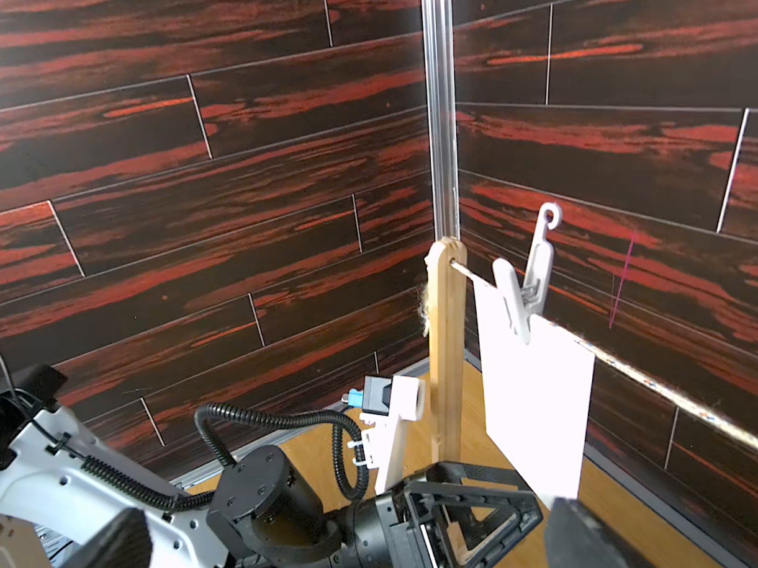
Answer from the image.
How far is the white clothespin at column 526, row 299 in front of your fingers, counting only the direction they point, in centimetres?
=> 17.7 centimetres
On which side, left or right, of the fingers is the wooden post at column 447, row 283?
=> Right
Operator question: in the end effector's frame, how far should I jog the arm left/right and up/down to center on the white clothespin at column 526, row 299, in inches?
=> 4.6 inches to the right, 1.5 inches down
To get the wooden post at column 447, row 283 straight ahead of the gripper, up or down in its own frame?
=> Down
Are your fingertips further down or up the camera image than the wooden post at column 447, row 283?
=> Down
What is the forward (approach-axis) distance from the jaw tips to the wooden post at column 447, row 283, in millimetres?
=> 258 millimetres
